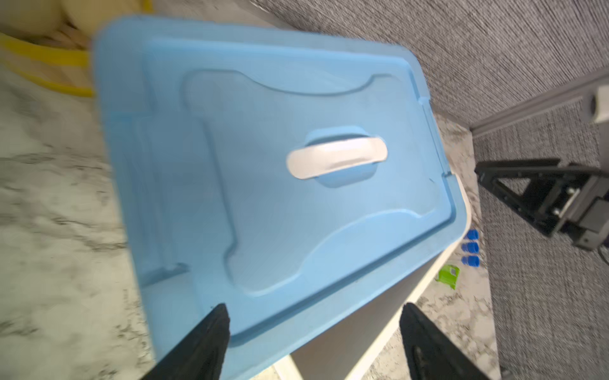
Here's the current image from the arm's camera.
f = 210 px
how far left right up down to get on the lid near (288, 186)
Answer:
Left: 1.8 cm, up: 1.6 cm.
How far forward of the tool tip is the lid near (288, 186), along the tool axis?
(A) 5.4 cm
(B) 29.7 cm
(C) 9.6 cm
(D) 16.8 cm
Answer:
C
